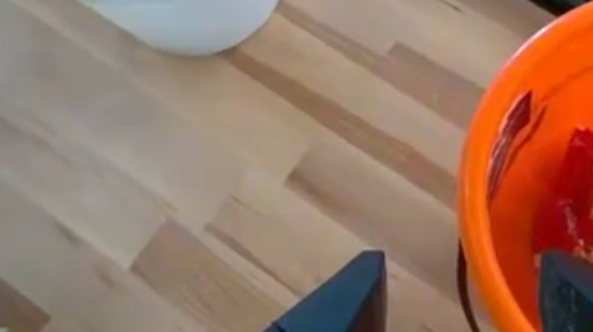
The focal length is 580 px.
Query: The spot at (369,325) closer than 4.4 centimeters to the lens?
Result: No
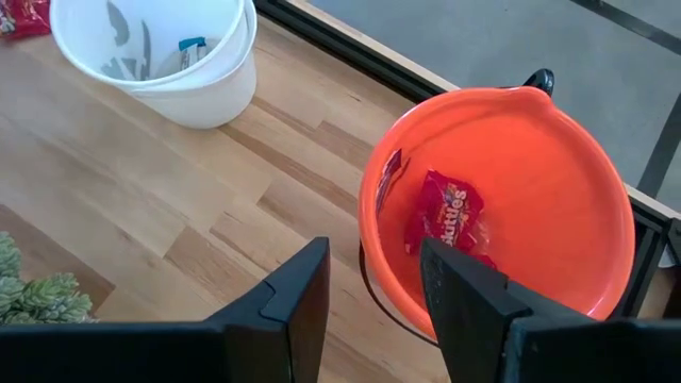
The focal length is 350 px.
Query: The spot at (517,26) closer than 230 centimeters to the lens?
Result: Yes
